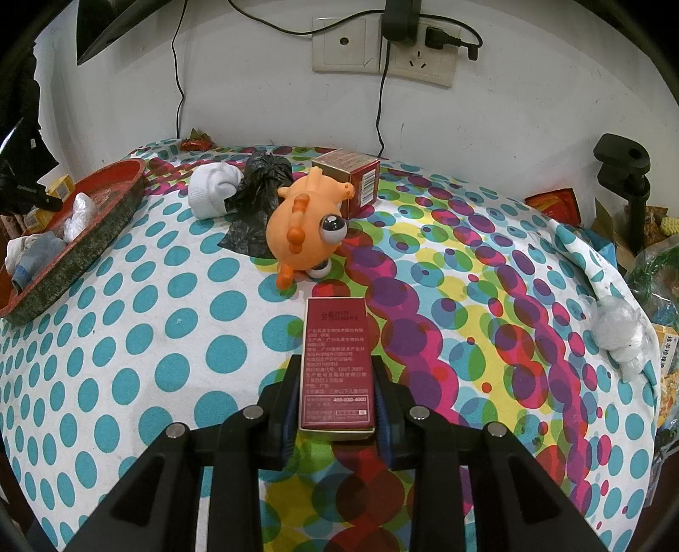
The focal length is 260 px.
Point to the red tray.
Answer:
(98, 229)

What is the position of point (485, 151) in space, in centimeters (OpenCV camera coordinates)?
(18.4, -17.3, 24.4)

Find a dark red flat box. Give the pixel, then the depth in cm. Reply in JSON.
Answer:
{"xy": [335, 361], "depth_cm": 10.2}

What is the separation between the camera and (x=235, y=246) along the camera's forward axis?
0.619 ft

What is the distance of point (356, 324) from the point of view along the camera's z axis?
0.372 feet

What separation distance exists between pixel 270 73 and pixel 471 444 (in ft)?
1.366

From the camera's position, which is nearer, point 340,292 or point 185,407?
point 185,407

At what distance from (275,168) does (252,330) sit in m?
0.144

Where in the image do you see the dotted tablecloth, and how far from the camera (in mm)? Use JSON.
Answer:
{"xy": [149, 340], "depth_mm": 135}

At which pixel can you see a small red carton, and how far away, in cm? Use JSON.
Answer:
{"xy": [350, 178], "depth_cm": 18.3}

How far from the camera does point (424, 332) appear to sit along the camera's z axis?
0.144 m

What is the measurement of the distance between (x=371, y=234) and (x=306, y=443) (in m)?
0.155

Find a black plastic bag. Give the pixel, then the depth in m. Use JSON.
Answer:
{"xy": [259, 187], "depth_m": 0.187}

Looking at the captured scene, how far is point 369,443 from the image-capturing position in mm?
105

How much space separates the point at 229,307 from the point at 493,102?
337 mm

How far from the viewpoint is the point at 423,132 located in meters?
0.261

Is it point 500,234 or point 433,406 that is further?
point 500,234

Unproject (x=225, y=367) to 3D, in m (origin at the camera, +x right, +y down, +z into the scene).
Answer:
(-0.059, 0.040, 0.128)

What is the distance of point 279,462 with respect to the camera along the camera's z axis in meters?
0.065

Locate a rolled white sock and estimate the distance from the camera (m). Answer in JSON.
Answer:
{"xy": [212, 189], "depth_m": 0.183}

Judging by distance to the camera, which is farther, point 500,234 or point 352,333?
point 500,234

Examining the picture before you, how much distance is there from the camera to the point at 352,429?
85 mm

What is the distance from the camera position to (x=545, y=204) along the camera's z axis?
24.2cm
